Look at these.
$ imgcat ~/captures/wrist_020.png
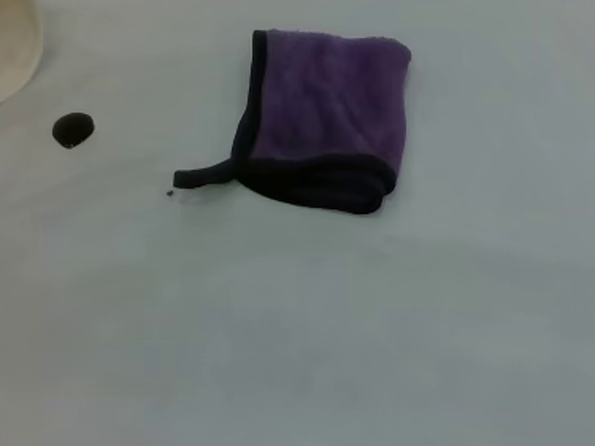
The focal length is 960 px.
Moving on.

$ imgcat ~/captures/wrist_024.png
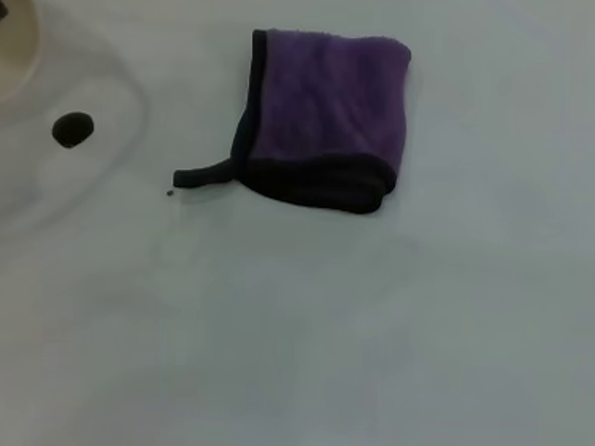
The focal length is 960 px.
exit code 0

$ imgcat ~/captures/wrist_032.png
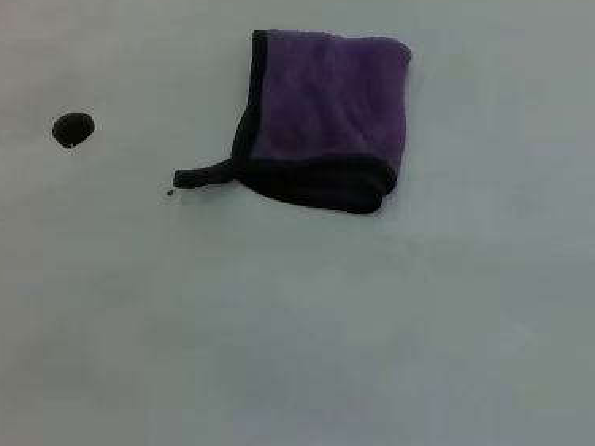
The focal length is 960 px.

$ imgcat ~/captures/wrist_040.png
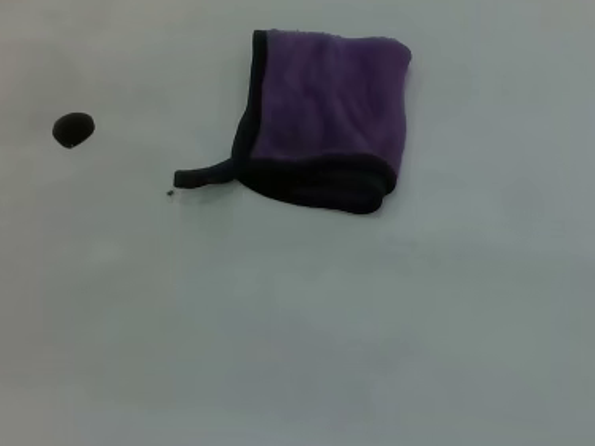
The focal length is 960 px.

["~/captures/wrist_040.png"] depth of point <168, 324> Roughly 536mm.
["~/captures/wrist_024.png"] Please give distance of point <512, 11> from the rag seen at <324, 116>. Roughly 161mm.
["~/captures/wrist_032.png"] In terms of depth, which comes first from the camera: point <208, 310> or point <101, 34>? Point <208, 310>.
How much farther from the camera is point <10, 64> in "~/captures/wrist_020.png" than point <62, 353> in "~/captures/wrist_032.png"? 122mm.
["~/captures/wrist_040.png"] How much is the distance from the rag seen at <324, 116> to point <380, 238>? Roughly 85mm.
